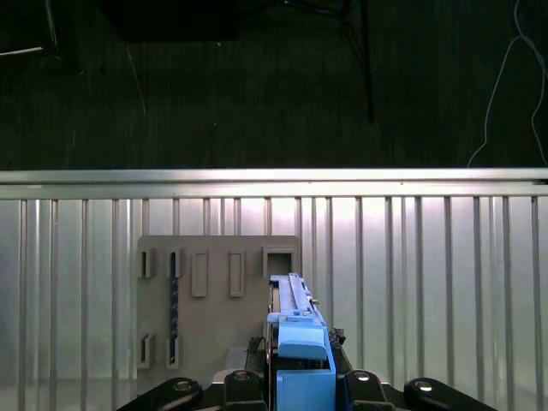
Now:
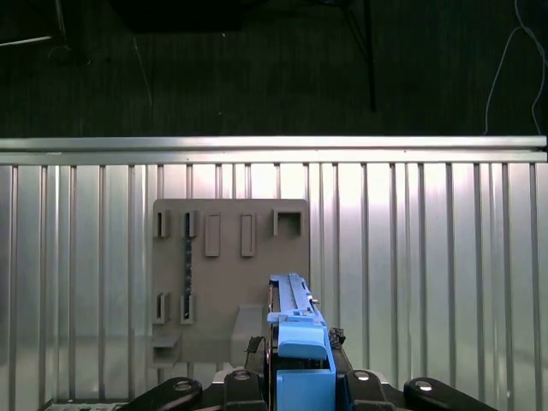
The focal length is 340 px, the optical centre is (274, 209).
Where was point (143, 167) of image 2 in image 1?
[128, 201]
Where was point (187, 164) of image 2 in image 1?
[174, 199]
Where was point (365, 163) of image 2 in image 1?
[360, 197]
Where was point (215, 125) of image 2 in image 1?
[210, 137]
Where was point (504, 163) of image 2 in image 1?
[505, 197]
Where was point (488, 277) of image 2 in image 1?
[488, 316]
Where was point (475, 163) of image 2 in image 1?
[475, 197]
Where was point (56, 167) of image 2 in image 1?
[36, 201]
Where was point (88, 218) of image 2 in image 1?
[70, 256]
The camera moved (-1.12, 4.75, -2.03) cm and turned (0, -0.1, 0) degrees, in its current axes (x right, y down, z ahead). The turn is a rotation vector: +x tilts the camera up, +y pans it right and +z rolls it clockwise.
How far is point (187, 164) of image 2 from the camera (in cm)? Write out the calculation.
Match in image 1: (174, 199)
Lens distortion: small
Corrected for the turn = (174, 199) rotated by (0, 0.1, 0) degrees = (175, 199)
Parallax in y = 199 - 164 = 35 px
Pixels from centre = 199 - 209 = -10 px
Depth = (focal length · move down - pixels from centre · move ahead) / parallax = (340 · 4.75 - (-10) · (-2.03)) / 35 = (1615 - 20.3) / 35 = 1594.7 / 35 = 45.6 cm
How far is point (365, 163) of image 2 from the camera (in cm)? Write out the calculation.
Match in image 1: (360, 197)
Lens distortion: small
Corrected for the turn = (360, 197) rotated by (0, 0.1, 0) degrees = (361, 197)
Parallax in y = 197 - 163 = 34 px
Pixels from centre = 197 - 209 = -12 px
Depth = (focal length · move down - pixels from centre · move ahead) / parallax = (340 · 4.75 - (-12) · (-2.03)) / 34 = (1615 - 24.36) / 34 = 1590.64 / 34 = 46.8 cm
